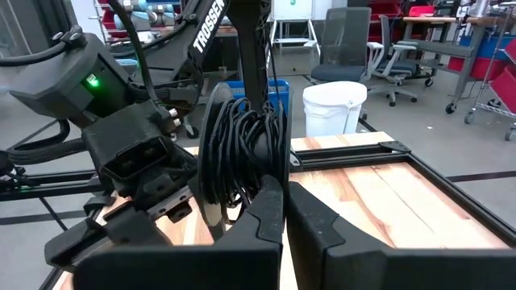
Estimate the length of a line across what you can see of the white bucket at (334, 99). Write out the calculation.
Physical size ~ 37.2 cm
Edge pixels: (305, 110), (360, 106)
Size in the image = sqrt((360 - 305)**2 + (110 - 106)**2) = 55 px
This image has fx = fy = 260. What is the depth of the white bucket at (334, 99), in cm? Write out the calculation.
Distance = focal length * physical size / size in the image = 260 * 37.2 / 55 = 175.9 cm
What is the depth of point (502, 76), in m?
2.45
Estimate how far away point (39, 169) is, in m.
2.14
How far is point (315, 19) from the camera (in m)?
4.50
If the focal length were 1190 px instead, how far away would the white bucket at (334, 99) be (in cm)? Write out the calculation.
Distance = focal length * physical size / size in the image = 1190 * 37.2 / 55 = 804.9 cm
